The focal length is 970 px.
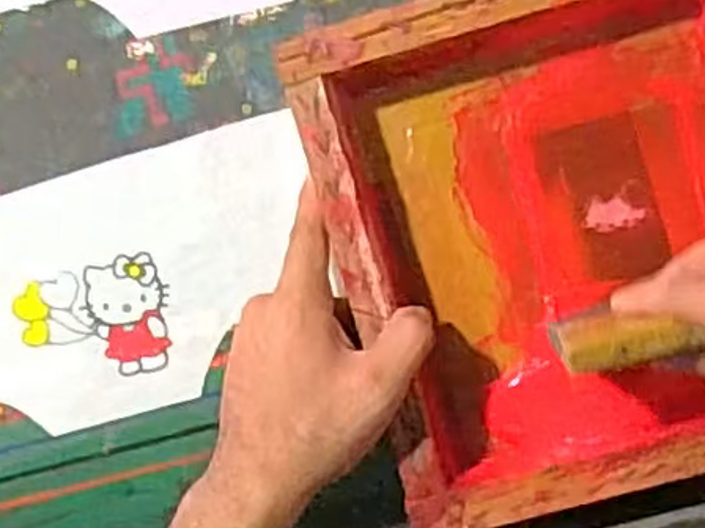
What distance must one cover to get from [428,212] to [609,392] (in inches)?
5.30

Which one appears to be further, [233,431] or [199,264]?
[199,264]

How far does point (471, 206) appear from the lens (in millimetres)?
516

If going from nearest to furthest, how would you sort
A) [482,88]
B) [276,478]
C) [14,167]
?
1. [276,478]
2. [482,88]
3. [14,167]

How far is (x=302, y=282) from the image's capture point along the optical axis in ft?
1.568

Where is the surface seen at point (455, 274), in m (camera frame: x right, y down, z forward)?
(0.055, 0.006, 0.517)

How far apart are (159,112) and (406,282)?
0.169 meters

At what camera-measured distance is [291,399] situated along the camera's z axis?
46.1 cm

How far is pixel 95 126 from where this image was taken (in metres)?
0.559

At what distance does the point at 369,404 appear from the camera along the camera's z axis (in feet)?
1.478

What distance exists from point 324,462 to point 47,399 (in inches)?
7.61

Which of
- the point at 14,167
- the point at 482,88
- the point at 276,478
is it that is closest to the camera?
the point at 276,478

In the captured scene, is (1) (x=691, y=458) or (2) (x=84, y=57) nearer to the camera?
(1) (x=691, y=458)

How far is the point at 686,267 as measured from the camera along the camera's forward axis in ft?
1.361

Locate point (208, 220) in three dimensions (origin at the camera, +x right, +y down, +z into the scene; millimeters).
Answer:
(-79, -24, 546)

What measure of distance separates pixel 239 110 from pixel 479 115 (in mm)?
133

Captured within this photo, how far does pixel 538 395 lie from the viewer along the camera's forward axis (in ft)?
1.659

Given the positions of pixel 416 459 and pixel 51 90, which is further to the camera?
pixel 51 90

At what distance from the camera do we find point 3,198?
0.568 meters

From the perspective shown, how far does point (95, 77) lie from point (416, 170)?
0.621 feet

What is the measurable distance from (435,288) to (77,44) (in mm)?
243

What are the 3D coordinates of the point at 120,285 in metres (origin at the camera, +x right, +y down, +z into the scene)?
(-0.129, 0.012, 0.557)

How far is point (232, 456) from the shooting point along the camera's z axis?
463 millimetres
